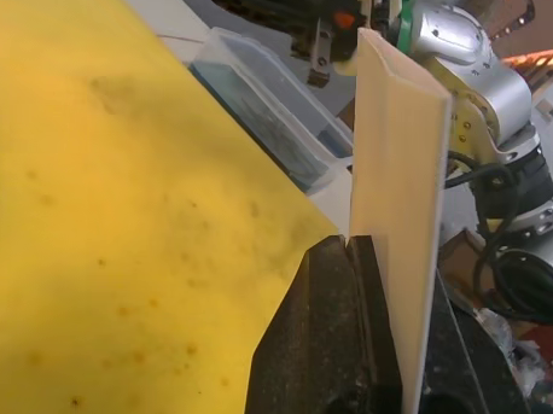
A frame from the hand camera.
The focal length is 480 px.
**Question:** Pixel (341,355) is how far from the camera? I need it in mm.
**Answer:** 60 millimeters.

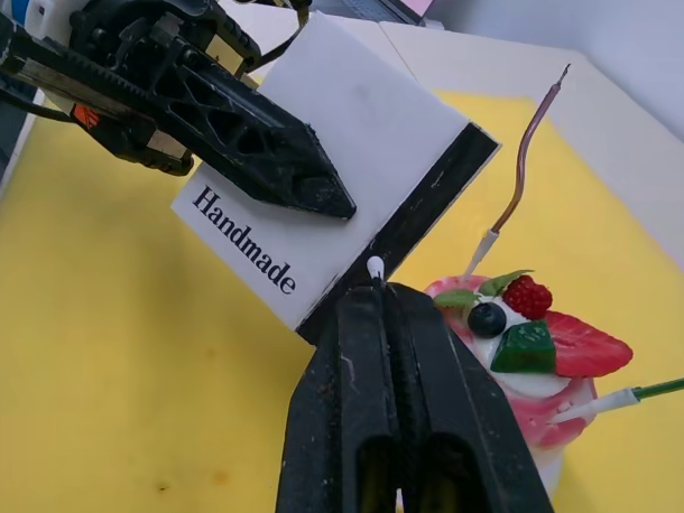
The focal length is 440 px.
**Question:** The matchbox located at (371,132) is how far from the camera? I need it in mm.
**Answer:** 131 millimeters.

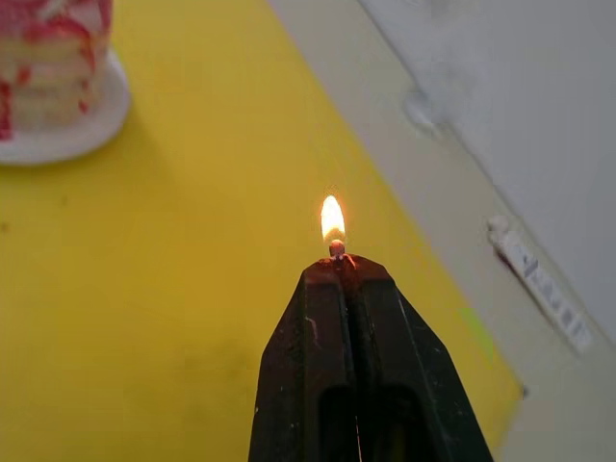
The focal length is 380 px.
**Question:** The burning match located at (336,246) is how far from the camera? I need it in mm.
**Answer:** 101 millimeters.

